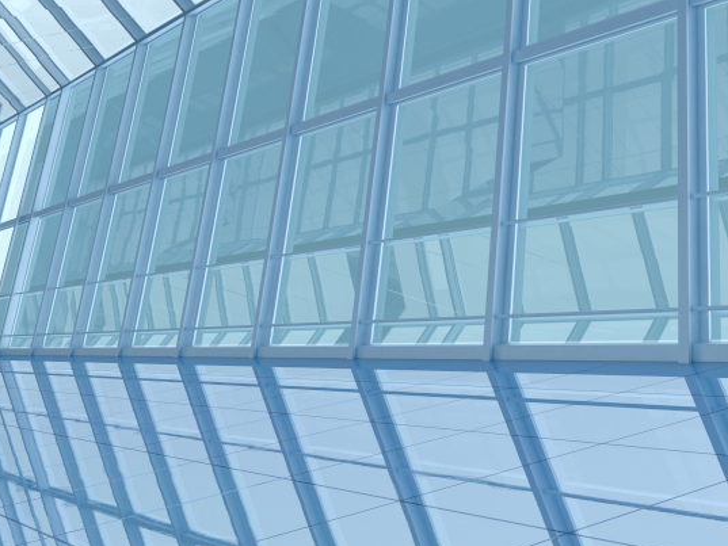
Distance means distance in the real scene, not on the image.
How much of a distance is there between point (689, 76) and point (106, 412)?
4945 mm

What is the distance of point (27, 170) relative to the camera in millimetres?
21958

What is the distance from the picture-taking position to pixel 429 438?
6104 millimetres

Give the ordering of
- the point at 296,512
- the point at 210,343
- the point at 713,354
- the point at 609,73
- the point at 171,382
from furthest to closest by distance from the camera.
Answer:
the point at 609,73
the point at 210,343
the point at 171,382
the point at 713,354
the point at 296,512

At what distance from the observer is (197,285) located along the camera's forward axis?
47.5ft

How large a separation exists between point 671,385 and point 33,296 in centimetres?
3230

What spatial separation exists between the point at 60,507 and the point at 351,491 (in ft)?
4.70

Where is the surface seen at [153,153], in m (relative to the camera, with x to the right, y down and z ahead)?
(-6.35, -3.44, 35.71)

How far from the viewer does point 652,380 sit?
694 cm

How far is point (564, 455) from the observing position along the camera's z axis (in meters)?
5.18

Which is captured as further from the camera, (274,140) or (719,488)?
(274,140)

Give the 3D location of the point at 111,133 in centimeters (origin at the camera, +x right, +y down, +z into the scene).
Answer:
(-795, -420, 3705)

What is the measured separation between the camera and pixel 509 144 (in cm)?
939

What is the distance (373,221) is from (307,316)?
25620mm

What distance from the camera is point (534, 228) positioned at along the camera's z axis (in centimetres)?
4511

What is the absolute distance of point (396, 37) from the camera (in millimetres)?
11289

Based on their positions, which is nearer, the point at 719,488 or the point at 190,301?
the point at 719,488

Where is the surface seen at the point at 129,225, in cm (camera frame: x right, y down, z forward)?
(-679, -135, 3498)

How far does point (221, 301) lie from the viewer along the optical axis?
3451cm

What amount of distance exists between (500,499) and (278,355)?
774cm

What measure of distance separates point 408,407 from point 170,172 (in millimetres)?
9325

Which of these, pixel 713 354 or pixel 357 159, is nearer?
pixel 713 354

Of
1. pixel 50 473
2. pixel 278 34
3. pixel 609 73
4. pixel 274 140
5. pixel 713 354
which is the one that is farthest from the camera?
pixel 609 73
